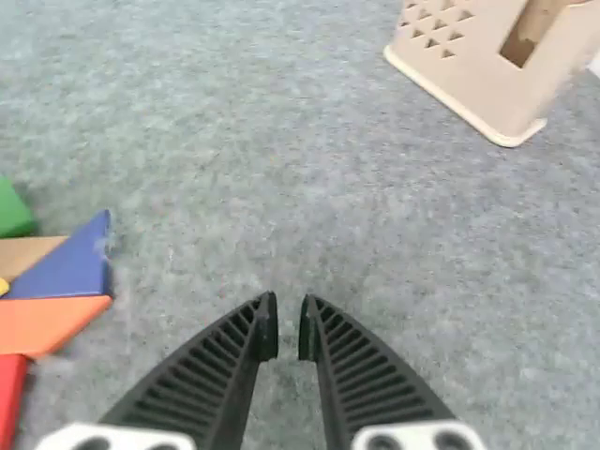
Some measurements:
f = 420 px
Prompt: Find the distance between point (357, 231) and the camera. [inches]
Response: 10.0 in

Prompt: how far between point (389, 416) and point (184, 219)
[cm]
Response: 18.2 cm

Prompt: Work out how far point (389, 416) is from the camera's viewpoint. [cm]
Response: 8.0 cm

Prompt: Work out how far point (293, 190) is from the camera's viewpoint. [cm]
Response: 26.2 cm

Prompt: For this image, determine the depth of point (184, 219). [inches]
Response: 9.3 in

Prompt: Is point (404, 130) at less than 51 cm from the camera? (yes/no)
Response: yes

